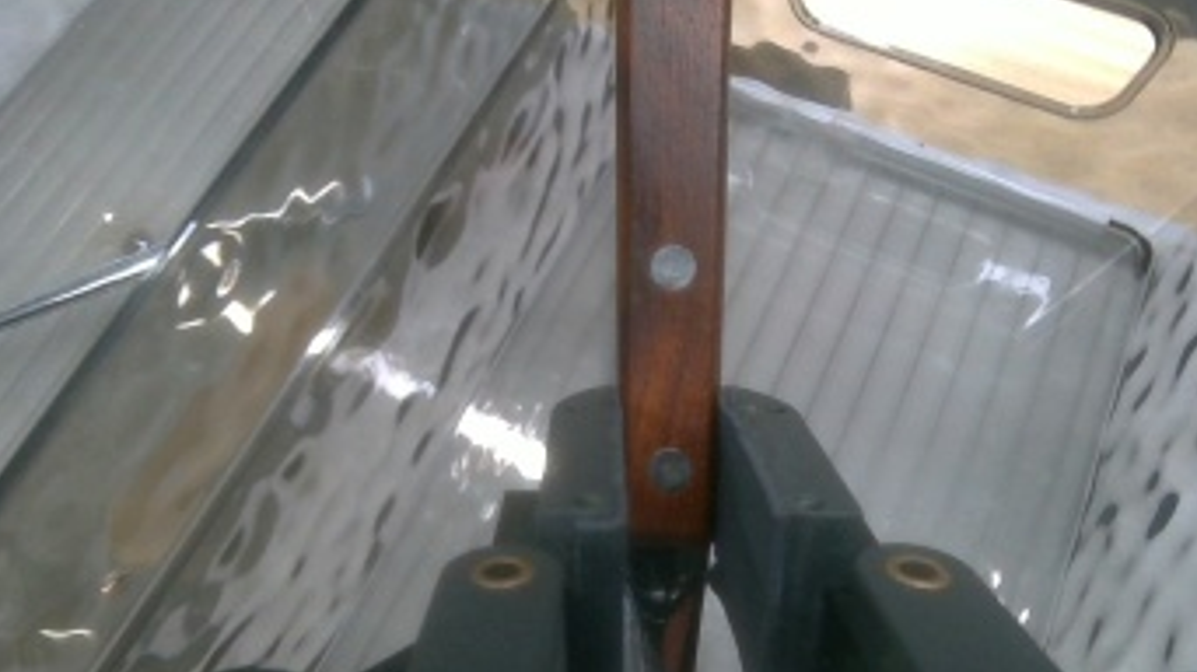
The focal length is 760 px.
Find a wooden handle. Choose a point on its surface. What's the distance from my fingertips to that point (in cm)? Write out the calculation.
Where the fingertips would meet: pixel (661, 444), depth ≈ 11.2 cm
Wooden handle: pixel (680, 173), depth ≈ 8.3 cm
Forward = object depth - fingertip depth = 8.3 - 11.2 = -2.9 cm
Right of the fingertips ≈ 0.0 cm
Down from the fingertips ≈ -3.1 cm
Distance = √(forward² + right² + down²) = √((-2.9)² + 0.0² + (-3.1)²) = 4.2 cm
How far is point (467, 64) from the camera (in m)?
0.20
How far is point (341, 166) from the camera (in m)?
0.16
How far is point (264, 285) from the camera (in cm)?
15.5
